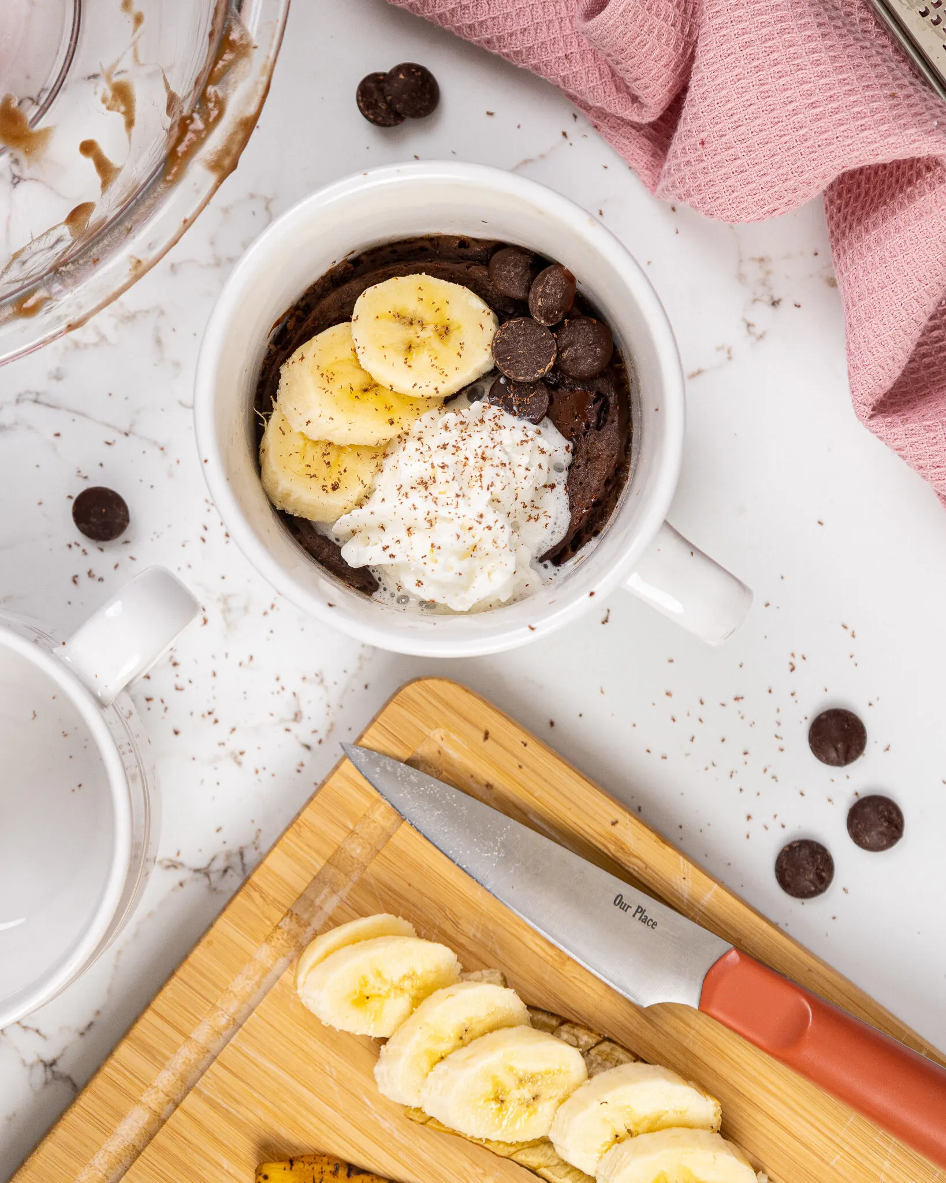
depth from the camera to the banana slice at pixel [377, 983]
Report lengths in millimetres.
329
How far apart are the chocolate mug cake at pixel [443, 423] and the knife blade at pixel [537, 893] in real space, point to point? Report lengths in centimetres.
10.9
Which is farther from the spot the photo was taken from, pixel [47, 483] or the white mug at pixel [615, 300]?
pixel [47, 483]
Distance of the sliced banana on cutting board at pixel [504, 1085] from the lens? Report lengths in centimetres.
32.6
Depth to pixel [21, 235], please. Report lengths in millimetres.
307
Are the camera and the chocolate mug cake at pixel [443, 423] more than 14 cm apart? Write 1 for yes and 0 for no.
1
